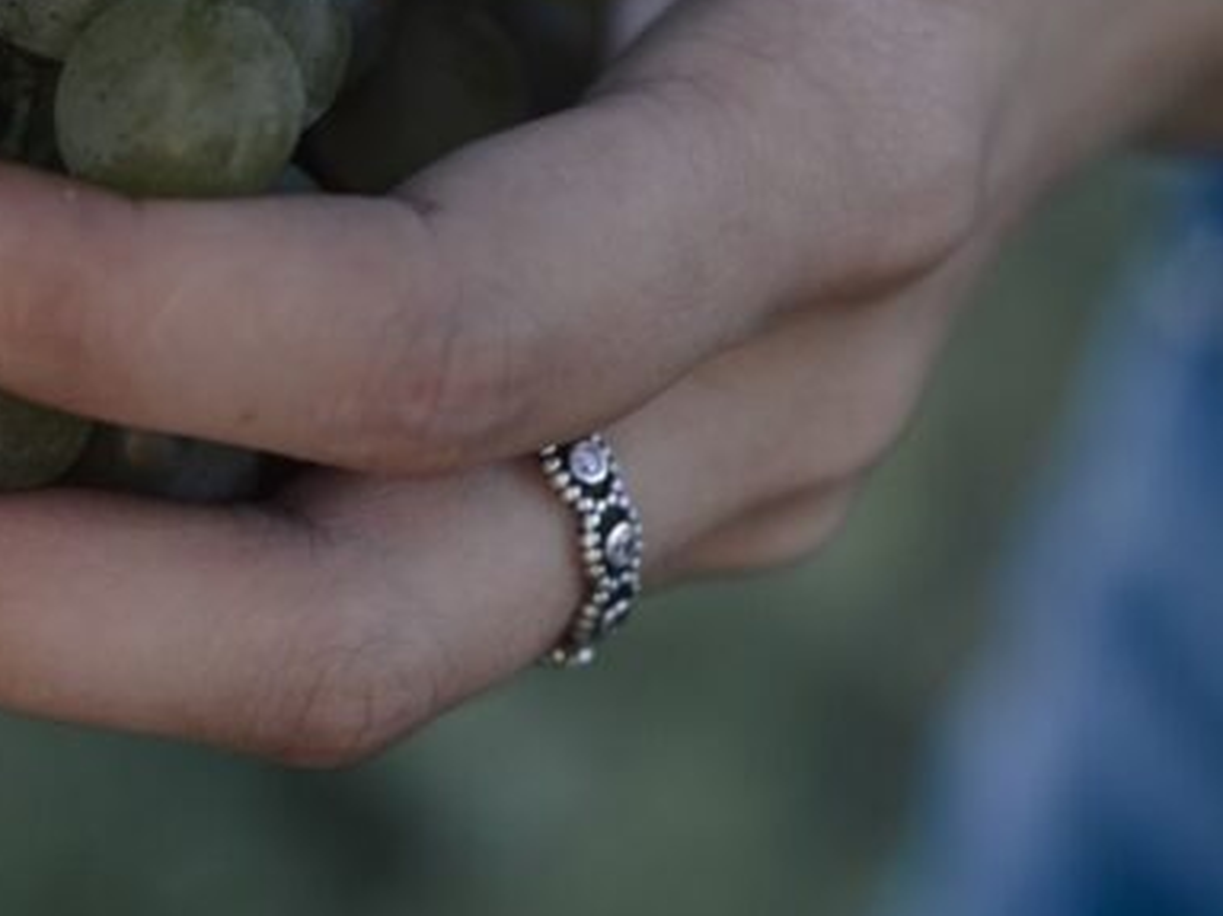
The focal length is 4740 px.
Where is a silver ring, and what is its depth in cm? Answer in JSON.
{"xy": [598, 544], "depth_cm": 35.1}
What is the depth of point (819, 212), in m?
0.345
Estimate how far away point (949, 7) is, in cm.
36.4
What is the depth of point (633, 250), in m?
0.327
